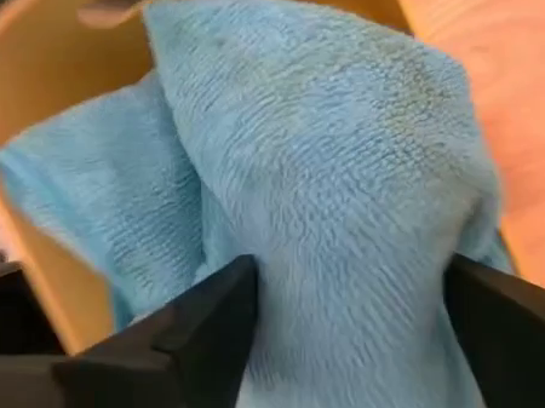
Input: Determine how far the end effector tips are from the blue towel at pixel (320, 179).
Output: The Euclidean distance from the gripper fingertips to the blue towel at pixel (320, 179) is 3.3 cm.
